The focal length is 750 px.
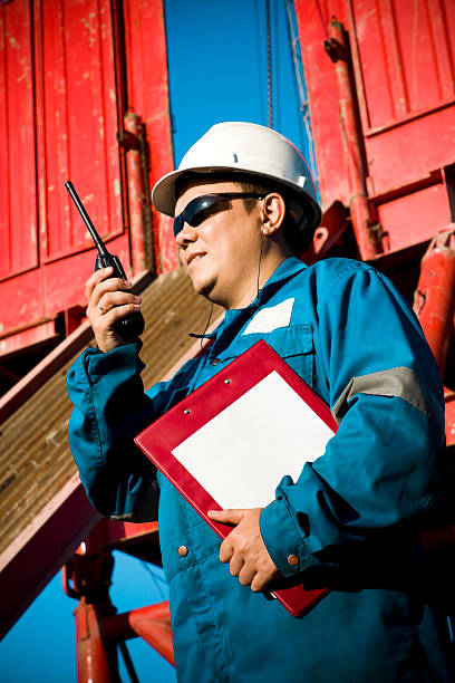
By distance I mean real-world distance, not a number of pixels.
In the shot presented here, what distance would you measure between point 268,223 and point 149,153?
19.4 ft

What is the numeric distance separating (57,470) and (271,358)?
2254mm

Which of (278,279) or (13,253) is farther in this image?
(13,253)

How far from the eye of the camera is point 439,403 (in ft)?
5.72

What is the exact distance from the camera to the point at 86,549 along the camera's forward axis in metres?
5.78

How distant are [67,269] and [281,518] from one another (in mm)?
6870

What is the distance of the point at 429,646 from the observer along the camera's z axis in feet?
5.59

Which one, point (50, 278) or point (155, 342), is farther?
point (50, 278)

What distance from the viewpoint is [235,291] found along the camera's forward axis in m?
2.62

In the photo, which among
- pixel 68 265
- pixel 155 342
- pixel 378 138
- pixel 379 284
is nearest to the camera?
pixel 379 284

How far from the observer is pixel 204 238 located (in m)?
2.63

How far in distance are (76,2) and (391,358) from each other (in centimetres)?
870

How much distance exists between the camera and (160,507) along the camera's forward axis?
7.23 feet

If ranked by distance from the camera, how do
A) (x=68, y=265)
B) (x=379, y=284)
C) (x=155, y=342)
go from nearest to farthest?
1. (x=379, y=284)
2. (x=155, y=342)
3. (x=68, y=265)

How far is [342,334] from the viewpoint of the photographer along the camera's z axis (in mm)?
1908

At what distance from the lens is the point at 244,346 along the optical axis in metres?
2.25

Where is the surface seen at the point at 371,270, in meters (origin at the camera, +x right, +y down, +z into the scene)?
(0.40, -0.20, 2.07)

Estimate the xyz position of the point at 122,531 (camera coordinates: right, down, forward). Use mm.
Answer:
(-788, 1422, 5617)

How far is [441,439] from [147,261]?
615 cm

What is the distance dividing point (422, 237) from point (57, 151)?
464cm

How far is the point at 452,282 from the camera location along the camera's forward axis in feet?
14.8

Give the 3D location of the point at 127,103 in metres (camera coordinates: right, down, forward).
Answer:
(-1.15, -2.74, 8.62)

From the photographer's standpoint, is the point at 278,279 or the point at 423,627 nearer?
the point at 423,627
